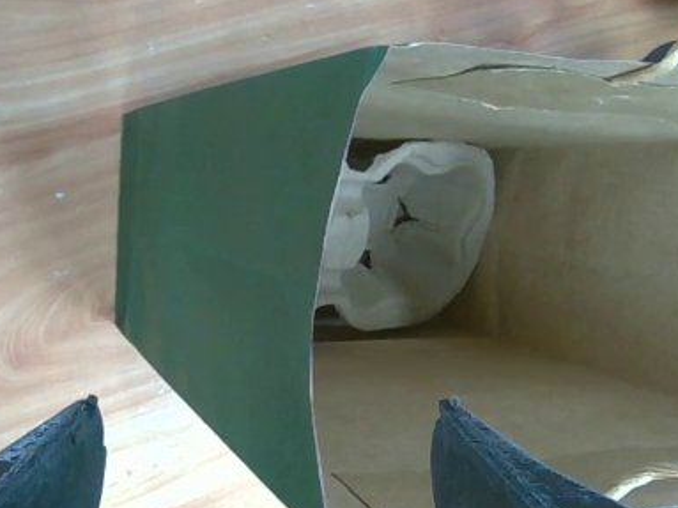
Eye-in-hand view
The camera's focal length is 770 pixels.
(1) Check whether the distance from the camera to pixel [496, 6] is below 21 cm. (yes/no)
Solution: No
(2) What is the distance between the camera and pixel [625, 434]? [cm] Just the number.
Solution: 27.5
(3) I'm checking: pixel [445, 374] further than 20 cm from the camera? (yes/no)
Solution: Yes
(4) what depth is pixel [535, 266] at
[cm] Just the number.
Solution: 41.2
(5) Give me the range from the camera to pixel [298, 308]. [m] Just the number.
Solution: 0.173
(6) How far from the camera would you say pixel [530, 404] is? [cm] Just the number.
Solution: 30.4
